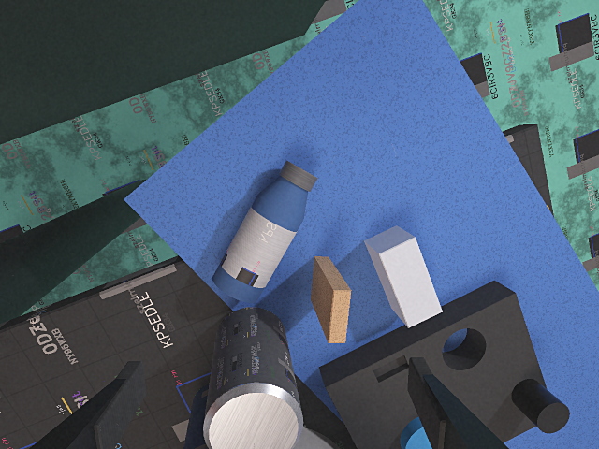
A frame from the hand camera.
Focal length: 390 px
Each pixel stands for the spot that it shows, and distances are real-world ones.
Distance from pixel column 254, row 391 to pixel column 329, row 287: 0.091 meters
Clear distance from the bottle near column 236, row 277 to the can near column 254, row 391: 0.016 meters
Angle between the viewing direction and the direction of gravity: 15 degrees
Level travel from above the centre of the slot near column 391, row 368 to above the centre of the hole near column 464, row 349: 0.073 meters
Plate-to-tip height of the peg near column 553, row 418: 0.036 meters
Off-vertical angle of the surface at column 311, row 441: 6 degrees
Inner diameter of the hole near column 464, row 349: 0.044 meters
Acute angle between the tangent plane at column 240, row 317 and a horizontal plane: 90 degrees
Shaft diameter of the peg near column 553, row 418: 0.033 meters
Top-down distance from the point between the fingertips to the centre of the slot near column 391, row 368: 0.169 meters
